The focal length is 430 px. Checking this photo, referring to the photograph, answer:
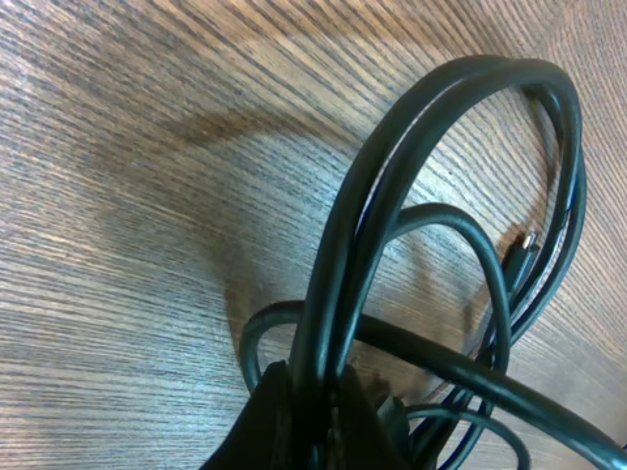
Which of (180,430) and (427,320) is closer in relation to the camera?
(180,430)

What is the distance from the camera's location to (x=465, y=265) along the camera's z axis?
17.4cm

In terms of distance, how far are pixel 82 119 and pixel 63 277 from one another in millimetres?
36

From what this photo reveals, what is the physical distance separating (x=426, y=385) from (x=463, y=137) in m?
0.122

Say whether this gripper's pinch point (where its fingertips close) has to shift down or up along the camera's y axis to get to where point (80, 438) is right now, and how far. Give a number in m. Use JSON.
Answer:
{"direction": "down", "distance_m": 0.023}

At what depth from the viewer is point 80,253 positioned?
0.312 ft

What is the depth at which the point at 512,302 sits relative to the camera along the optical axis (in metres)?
0.193

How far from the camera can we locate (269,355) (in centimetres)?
14.1

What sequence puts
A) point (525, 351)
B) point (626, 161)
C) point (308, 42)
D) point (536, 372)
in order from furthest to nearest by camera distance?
point (536, 372) → point (525, 351) → point (626, 161) → point (308, 42)

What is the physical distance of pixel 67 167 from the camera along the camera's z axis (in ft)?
0.283

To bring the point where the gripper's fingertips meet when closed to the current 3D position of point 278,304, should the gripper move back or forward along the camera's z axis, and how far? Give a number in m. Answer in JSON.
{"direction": "forward", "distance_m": 0.027}

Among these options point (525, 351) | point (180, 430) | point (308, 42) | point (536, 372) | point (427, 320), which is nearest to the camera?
point (308, 42)

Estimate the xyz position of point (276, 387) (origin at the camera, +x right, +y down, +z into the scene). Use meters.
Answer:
(-0.007, 0.029, 0.080)

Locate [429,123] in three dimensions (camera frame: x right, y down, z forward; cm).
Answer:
(2.4, -2.3, 8.6)

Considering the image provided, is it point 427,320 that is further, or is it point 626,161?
point 626,161

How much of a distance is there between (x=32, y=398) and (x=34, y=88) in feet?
0.250

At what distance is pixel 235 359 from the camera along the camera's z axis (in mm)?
133

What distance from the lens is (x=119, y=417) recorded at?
0.121m

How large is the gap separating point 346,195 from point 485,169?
90mm

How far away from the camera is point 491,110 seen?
0.460ft

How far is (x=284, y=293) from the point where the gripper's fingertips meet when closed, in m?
0.040

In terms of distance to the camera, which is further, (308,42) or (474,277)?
(474,277)

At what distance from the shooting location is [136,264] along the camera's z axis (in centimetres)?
10.3

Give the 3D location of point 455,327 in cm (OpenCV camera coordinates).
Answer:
(6.4, 4.2, 19.1)

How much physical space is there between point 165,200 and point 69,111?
27 millimetres

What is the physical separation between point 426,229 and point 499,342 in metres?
0.074

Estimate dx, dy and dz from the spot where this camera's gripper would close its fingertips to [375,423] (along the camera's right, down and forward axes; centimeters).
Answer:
(1.1, -0.4, -2.9)
